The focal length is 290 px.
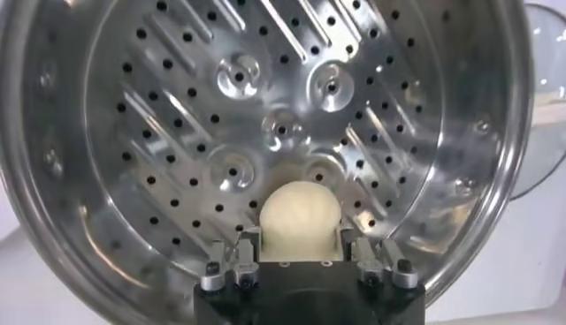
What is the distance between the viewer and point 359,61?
22.6 cm

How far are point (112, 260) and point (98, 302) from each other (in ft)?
0.11

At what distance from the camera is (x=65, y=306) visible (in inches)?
14.69

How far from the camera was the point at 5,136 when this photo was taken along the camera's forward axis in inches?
5.39

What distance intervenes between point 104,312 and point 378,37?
0.26 m

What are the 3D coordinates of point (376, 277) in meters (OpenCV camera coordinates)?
(0.045, 0.055, 0.145)

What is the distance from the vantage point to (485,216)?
0.656 feet

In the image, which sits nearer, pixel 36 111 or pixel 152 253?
pixel 36 111

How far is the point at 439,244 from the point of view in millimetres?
225

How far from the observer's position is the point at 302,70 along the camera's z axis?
0.725 feet

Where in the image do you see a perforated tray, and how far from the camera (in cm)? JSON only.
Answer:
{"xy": [178, 132], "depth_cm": 21.7}

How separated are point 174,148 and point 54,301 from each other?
317 millimetres

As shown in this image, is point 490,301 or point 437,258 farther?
point 490,301

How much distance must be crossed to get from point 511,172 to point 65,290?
1.598 ft

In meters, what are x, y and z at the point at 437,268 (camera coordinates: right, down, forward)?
(0.114, 0.078, 0.220)

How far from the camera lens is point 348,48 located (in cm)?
22.2

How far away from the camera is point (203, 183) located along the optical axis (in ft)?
0.75

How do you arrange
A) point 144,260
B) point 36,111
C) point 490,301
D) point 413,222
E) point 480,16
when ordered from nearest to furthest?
point 36,111 → point 480,16 → point 144,260 → point 413,222 → point 490,301
